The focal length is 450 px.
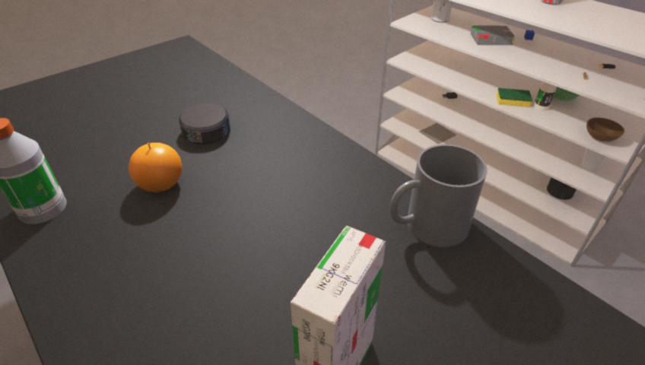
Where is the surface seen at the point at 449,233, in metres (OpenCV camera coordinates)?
(0.166, 0.067, 0.588)

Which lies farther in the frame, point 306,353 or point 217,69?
point 217,69

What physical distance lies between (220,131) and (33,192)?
0.956 feet

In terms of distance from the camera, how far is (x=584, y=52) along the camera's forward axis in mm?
1431

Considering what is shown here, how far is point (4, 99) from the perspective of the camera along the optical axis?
893mm

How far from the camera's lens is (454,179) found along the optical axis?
2.059 feet

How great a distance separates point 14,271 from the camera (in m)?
0.57

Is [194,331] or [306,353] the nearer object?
[306,353]

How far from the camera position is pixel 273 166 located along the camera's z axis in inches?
28.94

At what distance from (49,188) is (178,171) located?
17.2 cm

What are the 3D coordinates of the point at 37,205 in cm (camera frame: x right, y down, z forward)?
(-39.1, 3.2, 62.1)

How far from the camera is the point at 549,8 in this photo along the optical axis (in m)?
1.33

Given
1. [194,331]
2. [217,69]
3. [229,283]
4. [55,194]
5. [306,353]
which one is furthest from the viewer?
[217,69]

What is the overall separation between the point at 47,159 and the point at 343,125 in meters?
1.53

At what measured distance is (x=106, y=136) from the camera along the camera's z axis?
2.620 feet

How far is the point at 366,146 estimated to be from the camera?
2.03m

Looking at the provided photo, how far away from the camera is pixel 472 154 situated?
0.59m

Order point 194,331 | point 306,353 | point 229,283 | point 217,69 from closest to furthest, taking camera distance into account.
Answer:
point 306,353 → point 194,331 → point 229,283 → point 217,69

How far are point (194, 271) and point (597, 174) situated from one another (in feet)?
4.40

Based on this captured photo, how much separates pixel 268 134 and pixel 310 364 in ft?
1.59

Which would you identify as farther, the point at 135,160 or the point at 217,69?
the point at 217,69

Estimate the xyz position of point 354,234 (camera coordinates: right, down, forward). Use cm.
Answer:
(2.8, 4.6, 39.5)

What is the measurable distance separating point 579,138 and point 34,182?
53.17 inches
